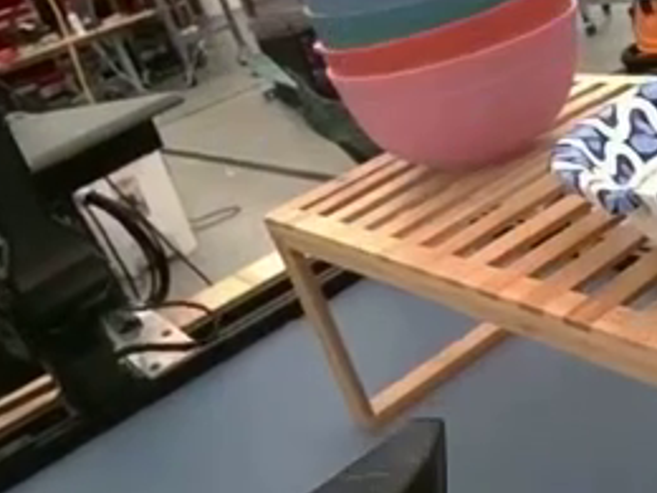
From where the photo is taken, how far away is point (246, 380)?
75.0cm

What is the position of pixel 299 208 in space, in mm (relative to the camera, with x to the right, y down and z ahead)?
(-16, -23, 544)

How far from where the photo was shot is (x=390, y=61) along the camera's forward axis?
45.1 cm

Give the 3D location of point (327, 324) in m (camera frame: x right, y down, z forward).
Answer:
(0.001, 0.055, 0.588)

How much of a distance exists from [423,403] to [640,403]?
16.8 centimetres

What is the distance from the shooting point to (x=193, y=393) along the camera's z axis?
2.499 feet

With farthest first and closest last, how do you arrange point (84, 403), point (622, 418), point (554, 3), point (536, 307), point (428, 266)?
point (84, 403) > point (622, 418) > point (554, 3) > point (428, 266) > point (536, 307)

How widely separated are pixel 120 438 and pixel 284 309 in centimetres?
19.4

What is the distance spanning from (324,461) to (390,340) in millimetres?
161

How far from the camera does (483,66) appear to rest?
43.8 centimetres

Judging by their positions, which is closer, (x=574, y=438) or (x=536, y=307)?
(x=536, y=307)

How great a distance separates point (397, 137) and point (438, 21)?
0.08m

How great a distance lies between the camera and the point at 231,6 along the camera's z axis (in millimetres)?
5361

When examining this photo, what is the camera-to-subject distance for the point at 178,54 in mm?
5413

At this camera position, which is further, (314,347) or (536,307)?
(314,347)

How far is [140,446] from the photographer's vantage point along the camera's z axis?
70.8cm

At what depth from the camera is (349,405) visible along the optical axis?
60.6 centimetres

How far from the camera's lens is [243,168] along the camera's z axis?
410.1 centimetres

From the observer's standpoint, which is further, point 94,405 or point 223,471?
point 94,405

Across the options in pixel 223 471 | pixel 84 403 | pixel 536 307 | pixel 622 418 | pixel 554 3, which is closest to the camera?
pixel 536 307

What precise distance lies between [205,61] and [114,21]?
1.768 feet

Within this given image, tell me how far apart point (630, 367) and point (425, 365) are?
358 mm

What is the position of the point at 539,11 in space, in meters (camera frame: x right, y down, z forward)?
(0.112, -0.126, 0.436)
